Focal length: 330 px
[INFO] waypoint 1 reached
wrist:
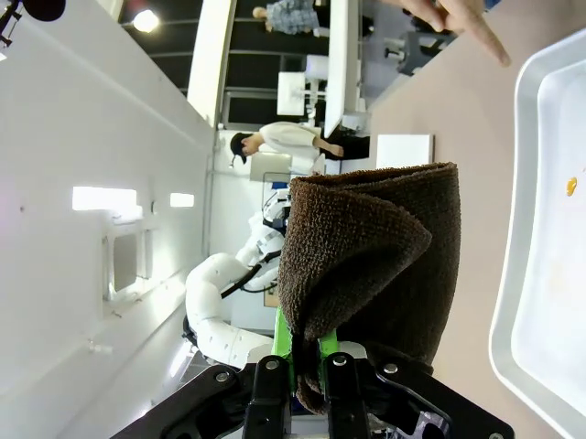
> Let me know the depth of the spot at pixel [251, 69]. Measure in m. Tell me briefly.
5.23 m, roughly.
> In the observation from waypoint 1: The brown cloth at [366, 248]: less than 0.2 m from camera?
yes
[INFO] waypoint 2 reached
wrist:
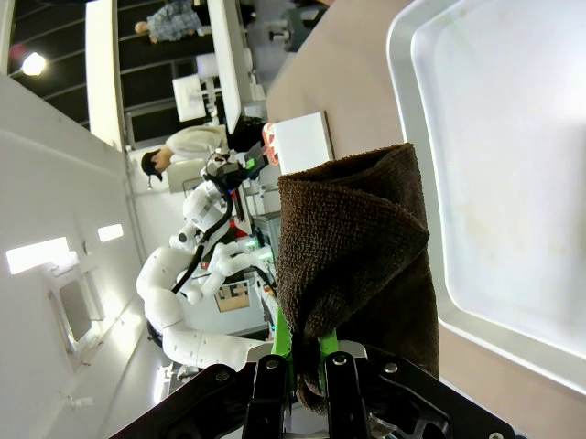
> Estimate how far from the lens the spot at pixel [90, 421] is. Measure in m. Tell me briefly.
2.01 m from the camera.
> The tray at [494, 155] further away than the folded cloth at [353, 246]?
yes
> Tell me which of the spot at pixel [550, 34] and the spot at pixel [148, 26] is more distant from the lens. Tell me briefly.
The spot at pixel [148, 26] lies farther out.
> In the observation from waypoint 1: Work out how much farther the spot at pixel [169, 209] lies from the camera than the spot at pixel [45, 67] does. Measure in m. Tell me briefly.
Around 2.38 m deeper.
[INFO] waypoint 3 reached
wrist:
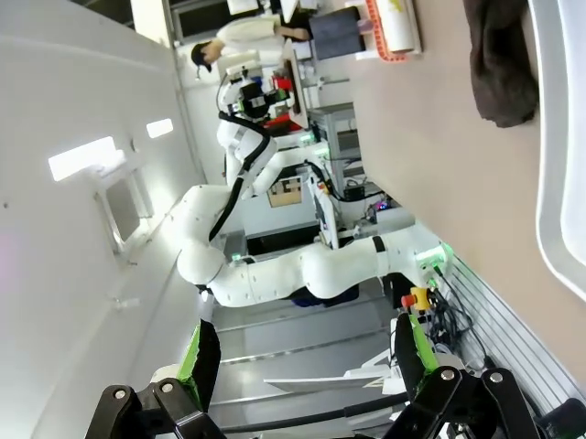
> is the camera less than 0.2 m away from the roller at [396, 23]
no
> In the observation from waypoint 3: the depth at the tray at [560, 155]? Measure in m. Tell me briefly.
About 0.23 m.
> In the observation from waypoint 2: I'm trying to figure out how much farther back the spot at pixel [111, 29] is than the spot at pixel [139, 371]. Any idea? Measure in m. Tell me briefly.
0.74 m farther.
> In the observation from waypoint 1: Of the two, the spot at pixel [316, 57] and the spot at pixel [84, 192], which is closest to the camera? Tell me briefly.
the spot at pixel [84, 192]
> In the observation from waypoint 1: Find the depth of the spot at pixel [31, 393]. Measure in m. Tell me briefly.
1.42 m, roughly.
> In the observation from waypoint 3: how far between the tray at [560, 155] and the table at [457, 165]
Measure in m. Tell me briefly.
That's roughly 0.23 m.
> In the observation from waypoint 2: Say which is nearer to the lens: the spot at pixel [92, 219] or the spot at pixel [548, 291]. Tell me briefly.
It's the spot at pixel [548, 291].
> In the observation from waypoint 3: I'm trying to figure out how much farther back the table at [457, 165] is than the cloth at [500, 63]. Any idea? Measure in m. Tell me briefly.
It's 0.19 m deeper.
